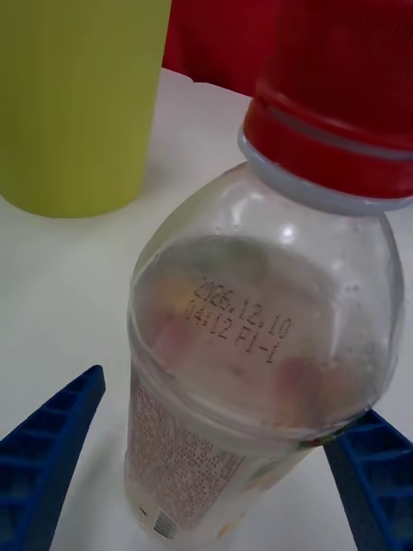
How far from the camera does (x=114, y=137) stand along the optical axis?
286 mm

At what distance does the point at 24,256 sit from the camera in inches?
11.06

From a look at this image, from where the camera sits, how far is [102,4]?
213 millimetres

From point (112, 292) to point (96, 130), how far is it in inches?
5.18

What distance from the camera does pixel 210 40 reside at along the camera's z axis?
2.113 feet

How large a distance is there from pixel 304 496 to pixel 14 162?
322mm

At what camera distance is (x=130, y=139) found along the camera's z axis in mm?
299

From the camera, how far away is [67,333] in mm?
236

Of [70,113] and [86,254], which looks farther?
[86,254]

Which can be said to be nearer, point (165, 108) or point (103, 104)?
point (103, 104)

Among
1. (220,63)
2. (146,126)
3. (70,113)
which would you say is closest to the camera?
(70,113)

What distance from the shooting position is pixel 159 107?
558mm

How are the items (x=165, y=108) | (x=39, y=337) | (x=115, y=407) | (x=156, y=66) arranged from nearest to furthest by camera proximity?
(x=115, y=407)
(x=39, y=337)
(x=156, y=66)
(x=165, y=108)

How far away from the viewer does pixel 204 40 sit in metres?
0.647

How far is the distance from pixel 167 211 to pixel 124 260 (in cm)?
8.7

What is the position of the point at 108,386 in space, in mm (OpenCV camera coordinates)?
(-61, 70, 214)

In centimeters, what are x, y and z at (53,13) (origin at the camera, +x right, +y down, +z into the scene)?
(-9.3, -16.1, 20.5)

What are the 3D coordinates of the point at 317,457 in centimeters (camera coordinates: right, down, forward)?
(6.8, 11.0, 20.4)

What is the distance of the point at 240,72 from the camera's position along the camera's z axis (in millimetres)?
658

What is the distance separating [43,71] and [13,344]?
0.611ft

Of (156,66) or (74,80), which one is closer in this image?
(74,80)

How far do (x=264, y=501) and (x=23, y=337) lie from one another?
18.1cm
